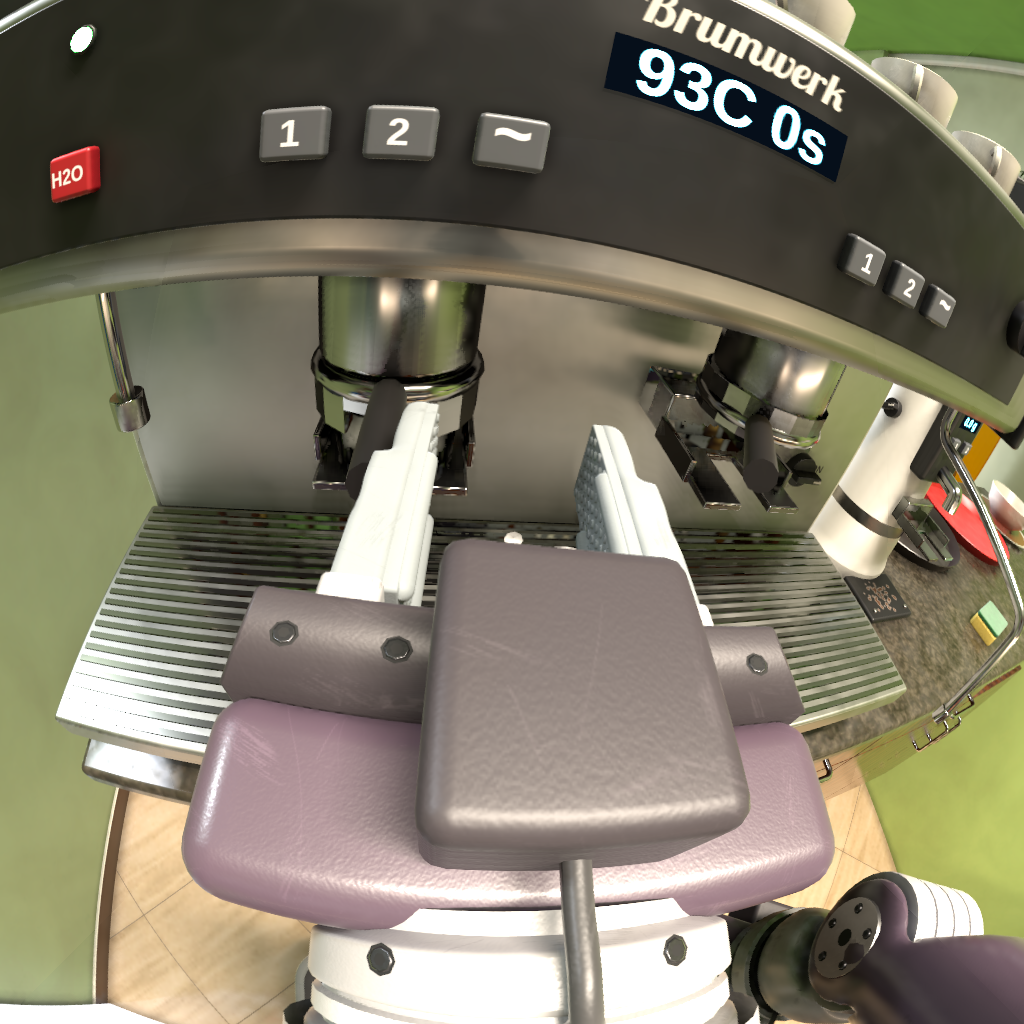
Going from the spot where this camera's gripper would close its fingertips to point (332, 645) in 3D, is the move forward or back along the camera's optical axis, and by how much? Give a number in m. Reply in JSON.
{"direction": "back", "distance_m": 0.091}

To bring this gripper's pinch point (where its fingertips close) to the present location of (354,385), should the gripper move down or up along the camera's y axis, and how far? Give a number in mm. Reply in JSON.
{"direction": "up", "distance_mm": 34}

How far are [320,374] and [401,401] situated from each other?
0.053 meters

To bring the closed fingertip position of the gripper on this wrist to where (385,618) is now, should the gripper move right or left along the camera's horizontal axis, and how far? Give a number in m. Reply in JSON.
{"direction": "left", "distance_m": 0.019}

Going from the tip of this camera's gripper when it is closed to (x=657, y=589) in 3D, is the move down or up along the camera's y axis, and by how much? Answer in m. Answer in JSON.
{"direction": "down", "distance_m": 0.030}

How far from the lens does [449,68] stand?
10.0cm

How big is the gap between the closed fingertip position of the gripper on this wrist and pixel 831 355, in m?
0.170

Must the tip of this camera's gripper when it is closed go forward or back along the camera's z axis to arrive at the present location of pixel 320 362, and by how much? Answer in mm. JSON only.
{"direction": "forward", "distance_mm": 50}

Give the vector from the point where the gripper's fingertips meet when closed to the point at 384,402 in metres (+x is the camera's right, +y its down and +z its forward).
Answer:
(-0.047, -0.020, 0.016)

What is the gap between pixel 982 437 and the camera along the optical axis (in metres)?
1.599

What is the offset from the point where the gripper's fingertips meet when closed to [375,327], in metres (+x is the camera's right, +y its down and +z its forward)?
(-0.055, -0.055, 0.024)

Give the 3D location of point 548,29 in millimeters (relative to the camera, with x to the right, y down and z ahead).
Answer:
(11, -148, 93)

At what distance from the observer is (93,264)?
0.386 feet

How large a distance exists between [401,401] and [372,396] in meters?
0.012

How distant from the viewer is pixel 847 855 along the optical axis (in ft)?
4.083

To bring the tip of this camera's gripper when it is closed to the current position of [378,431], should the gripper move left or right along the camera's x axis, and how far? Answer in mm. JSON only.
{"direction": "left", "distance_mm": 44}

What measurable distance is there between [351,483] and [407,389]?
0.075 meters

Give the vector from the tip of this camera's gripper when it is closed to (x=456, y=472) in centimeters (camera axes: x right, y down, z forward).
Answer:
(-2.9, 0.0, 9.4)

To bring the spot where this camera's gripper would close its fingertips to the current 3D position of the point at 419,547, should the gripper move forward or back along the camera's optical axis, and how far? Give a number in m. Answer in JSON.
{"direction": "back", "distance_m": 0.057}

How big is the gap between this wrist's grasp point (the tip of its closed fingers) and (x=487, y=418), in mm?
210
